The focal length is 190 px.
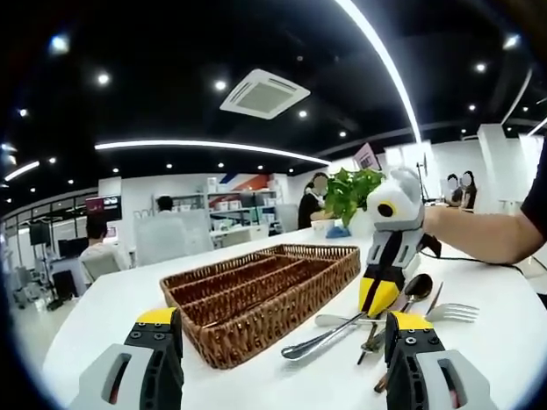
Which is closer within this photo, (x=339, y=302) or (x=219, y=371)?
(x=219, y=371)

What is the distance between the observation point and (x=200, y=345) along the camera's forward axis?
0.125m

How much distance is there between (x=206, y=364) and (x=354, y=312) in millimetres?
179

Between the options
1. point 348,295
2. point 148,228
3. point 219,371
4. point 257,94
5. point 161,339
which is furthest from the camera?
point 257,94

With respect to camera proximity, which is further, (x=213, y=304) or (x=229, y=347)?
(x=213, y=304)

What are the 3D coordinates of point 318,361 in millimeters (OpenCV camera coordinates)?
(36, 133, 113)

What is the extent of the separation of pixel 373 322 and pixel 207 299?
20.1 centimetres

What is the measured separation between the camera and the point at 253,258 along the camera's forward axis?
0.442 meters

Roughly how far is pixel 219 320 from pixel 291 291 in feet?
0.347

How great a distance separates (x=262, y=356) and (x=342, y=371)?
0.247ft

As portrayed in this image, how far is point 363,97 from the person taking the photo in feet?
7.378

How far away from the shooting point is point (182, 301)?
0.244 m

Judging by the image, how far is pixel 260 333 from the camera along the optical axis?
0.507 ft

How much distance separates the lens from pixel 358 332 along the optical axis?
0.461ft

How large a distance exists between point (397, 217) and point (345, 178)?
0.606 meters

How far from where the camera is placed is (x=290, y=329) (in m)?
0.180

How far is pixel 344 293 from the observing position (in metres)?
0.249

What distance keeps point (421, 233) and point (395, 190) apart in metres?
0.068

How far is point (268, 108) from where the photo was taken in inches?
87.83

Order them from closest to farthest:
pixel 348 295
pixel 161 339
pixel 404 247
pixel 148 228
pixel 161 339 → pixel 404 247 → pixel 348 295 → pixel 148 228

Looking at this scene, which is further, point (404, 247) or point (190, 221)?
point (190, 221)

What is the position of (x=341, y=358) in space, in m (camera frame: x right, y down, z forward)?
(0.056, 0.131, 0.110)

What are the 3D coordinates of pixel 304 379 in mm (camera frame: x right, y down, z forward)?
(21, 134, 94)
